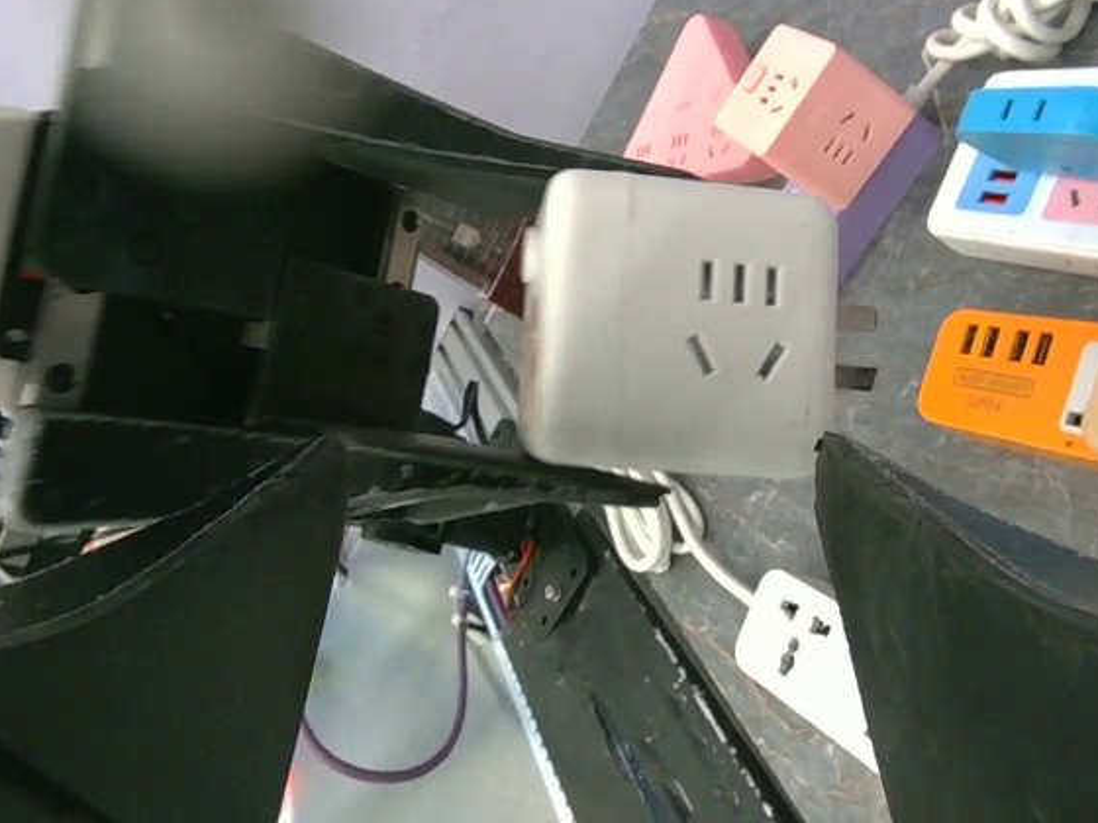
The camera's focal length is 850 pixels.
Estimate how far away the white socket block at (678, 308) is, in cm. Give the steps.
Physical size ≈ 5.5 cm
Endpoints: (670, 471), (685, 181)
Size in pixels = √((685 - 670)² + (471 - 181)²) = 290 px
Distance from the camera = focal length · physical size / size in pixels = 850 · 5.5 / 290 = 16.1 cm
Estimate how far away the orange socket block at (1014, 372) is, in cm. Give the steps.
Physical size ≈ 5.1 cm
Endpoints: (1006, 443), (1022, 314)
Size in pixels = √((1022 - 1006)² + (443 - 314)²) = 130 px
Distance from the camera = focal length · physical size / size in pixels = 850 · 5.1 / 130 = 33.3 cm
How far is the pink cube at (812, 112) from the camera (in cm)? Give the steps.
Physical size ≈ 7.9 cm
Endpoints: (749, 68), (881, 160)
Size in pixels = √((881 - 749)² + (160 - 68)²) = 161 px
Distance from the camera = focal length · physical size / size in pixels = 850 · 7.9 / 161 = 41.7 cm
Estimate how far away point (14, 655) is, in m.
0.061
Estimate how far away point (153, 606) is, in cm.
8.0
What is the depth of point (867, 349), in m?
0.422
